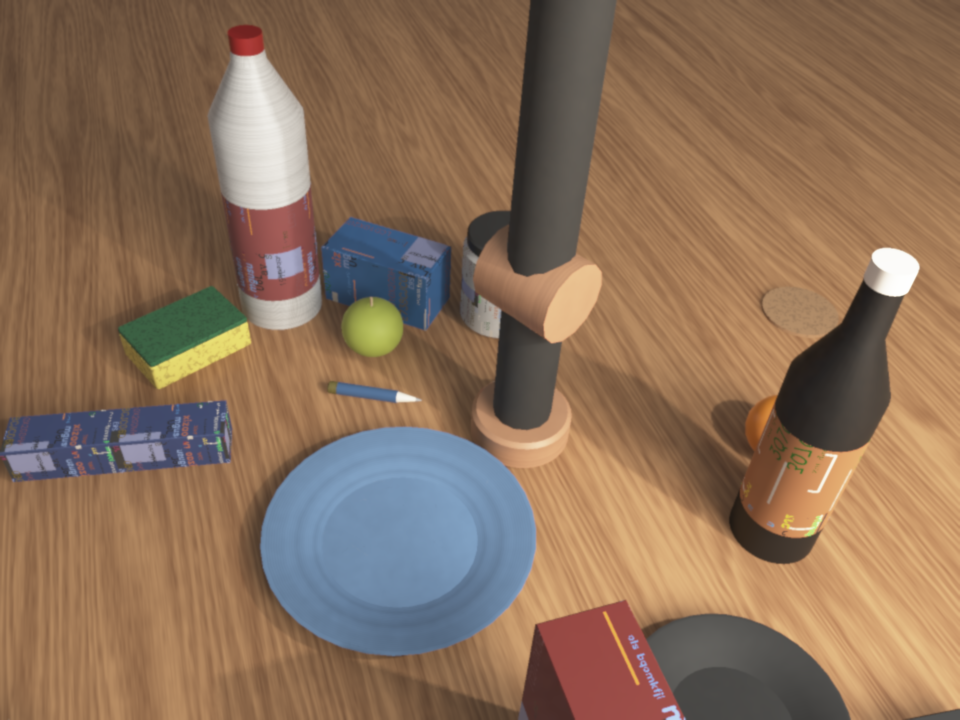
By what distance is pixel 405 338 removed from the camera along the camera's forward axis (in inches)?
37.74

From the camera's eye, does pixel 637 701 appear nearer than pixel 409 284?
Yes

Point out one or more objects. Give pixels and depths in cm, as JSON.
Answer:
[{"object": "plate", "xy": [398, 541], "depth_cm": 76.4}, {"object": "coaster", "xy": [799, 312], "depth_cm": 101.8}]

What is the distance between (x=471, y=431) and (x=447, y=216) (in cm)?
37.4

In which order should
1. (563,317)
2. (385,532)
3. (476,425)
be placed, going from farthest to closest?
(476,425), (385,532), (563,317)

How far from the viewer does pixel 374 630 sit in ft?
2.273

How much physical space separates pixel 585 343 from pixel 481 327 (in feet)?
0.380

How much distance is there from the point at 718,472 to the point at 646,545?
0.386 feet

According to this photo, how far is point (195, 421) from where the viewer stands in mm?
803

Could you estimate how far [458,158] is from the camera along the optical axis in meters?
1.233

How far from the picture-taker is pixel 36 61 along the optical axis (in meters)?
1.380

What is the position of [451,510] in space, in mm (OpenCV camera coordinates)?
(-25, 135, 791)

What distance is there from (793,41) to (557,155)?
1.157 meters

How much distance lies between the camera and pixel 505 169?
121.8 centimetres

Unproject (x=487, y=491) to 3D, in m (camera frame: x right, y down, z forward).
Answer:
(0.007, 0.119, 0.799)

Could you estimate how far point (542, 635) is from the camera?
507 mm

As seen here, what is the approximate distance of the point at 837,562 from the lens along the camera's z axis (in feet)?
2.545

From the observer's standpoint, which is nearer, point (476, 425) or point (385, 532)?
point (385, 532)
